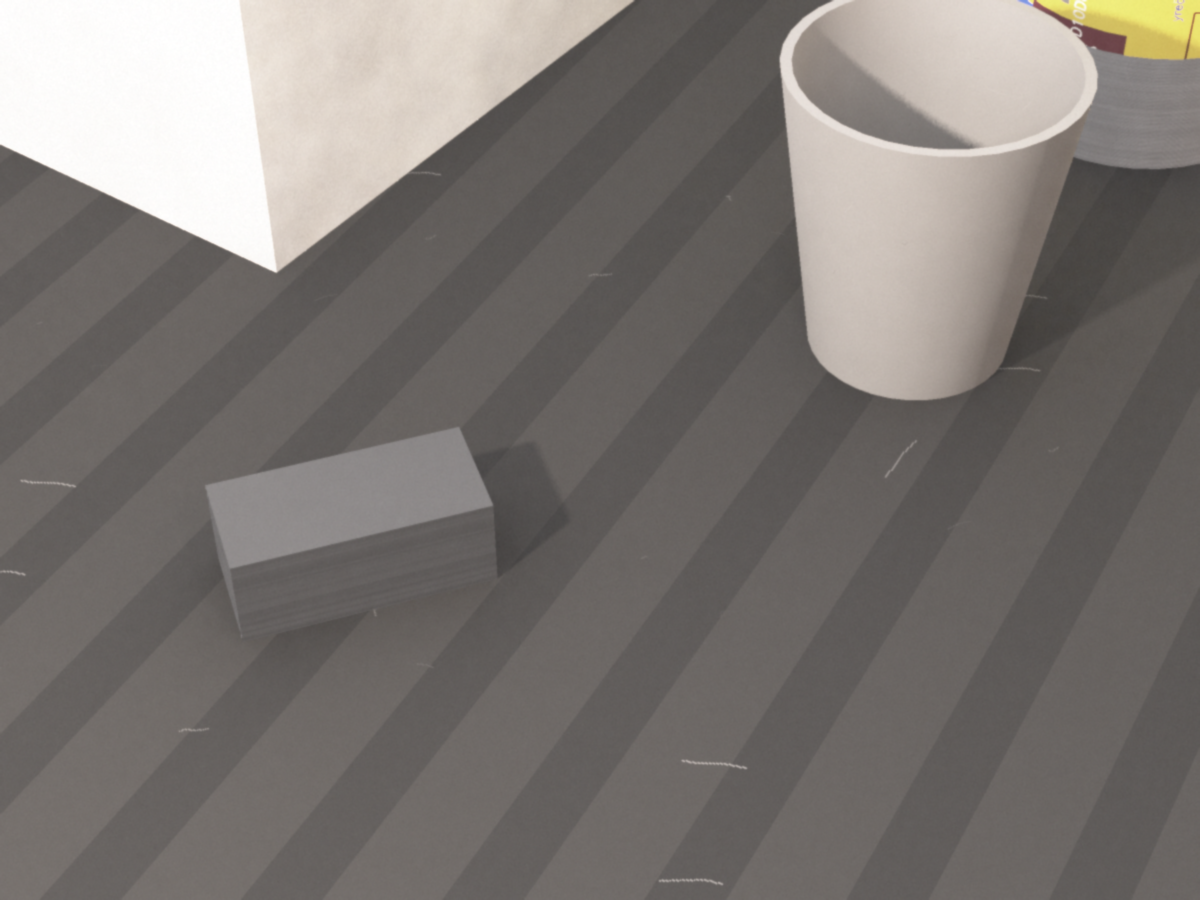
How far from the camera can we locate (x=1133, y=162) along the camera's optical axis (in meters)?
0.669

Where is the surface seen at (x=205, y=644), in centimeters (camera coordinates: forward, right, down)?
(52.6, -9.7, 4.8)

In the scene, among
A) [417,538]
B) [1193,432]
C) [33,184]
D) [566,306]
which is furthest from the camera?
[33,184]

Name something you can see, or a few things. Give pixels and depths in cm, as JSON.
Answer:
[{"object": "cup", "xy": [926, 218], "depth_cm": 53.7}]

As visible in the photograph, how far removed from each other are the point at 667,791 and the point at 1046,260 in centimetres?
23.0

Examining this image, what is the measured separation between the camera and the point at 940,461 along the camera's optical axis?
57.2cm

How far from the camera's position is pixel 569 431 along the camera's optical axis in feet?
1.911

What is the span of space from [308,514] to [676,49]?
0.885 feet

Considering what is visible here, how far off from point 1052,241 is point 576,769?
246 millimetres

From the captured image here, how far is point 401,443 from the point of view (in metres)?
0.541

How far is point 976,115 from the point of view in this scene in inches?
23.38

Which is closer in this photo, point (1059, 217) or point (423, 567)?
point (423, 567)

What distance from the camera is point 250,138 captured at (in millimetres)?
605

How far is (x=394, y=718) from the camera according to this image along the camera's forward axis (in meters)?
0.508

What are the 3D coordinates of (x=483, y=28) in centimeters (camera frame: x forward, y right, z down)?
(67.6, -3.7, -13.3)

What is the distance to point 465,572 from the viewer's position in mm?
536

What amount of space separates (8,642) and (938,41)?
293mm

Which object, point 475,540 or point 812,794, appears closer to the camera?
point 812,794
